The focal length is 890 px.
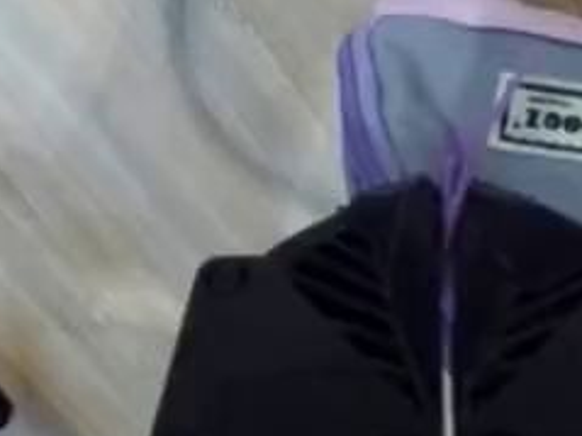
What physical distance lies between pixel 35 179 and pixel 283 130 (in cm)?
9.4

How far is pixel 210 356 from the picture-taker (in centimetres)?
15.4

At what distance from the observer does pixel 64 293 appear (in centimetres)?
35.4

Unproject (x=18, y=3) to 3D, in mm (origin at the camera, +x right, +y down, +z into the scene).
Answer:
(-86, -69, 300)

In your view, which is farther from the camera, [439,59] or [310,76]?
[310,76]

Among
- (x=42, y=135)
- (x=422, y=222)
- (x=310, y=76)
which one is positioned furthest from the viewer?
(x=42, y=135)

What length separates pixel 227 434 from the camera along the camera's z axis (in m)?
0.138

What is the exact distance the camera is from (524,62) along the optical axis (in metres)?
0.221

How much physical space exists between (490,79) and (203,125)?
0.378 ft

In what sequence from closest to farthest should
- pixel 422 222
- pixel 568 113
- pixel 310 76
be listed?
pixel 422 222 → pixel 568 113 → pixel 310 76

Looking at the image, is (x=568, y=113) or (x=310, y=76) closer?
(x=568, y=113)

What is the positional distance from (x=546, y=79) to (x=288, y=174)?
110mm

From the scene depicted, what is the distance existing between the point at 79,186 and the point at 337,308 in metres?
0.184

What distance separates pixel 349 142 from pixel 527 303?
0.080m

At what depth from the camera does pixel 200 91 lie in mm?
298

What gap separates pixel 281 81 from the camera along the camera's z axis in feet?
0.948

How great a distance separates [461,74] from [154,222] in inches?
5.69

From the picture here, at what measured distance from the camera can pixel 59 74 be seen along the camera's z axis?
0.309 meters

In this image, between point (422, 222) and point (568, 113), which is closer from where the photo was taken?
point (422, 222)

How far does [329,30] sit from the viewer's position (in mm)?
276

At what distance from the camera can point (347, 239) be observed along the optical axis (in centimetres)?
17.9

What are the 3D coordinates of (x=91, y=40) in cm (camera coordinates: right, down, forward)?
(-6.4, -5.8, 30.0)

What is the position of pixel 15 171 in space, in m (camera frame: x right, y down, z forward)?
(-0.095, -0.017, 0.332)
